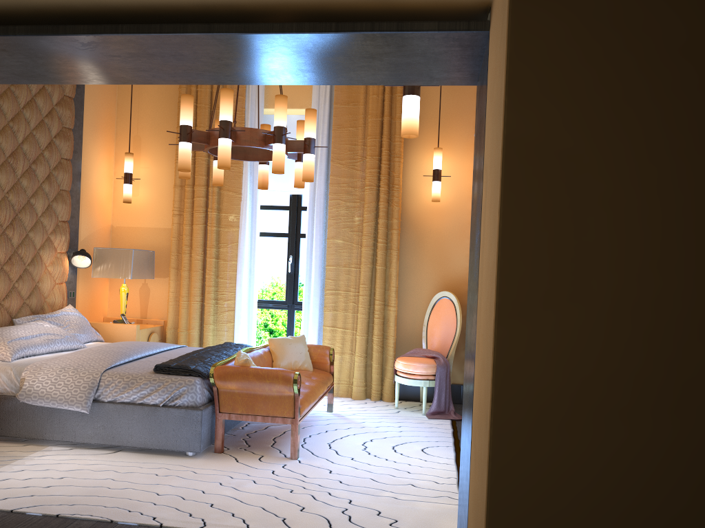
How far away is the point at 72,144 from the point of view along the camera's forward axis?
5786 mm

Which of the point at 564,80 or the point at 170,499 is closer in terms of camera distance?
the point at 564,80

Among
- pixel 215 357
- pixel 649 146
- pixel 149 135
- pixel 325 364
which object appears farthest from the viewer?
pixel 149 135

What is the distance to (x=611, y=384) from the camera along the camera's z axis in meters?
1.46

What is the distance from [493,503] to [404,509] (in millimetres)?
1962

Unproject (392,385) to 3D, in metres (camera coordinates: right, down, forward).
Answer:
(0.40, 1.09, 6.11)

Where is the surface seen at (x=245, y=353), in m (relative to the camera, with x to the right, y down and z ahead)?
(-0.78, 0.56, 4.46)

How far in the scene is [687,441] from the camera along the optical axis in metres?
1.44

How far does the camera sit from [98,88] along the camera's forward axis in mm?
6365

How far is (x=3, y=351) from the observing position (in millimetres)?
4425

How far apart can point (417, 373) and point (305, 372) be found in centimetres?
106

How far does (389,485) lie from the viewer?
12.1 ft

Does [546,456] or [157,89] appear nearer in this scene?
[546,456]

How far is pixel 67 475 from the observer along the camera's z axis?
3.62 metres

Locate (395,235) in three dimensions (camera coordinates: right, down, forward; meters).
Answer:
(0.43, -0.42, 6.13)

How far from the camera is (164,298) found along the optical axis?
666 centimetres

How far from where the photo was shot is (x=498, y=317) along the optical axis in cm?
149

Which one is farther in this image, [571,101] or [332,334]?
[332,334]

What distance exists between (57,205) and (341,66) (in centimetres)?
415

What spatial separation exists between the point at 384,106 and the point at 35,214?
340cm

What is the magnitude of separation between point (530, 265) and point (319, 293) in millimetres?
4854

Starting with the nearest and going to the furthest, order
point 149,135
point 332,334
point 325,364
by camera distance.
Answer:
point 325,364 → point 332,334 → point 149,135

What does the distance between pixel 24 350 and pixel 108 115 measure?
307 cm
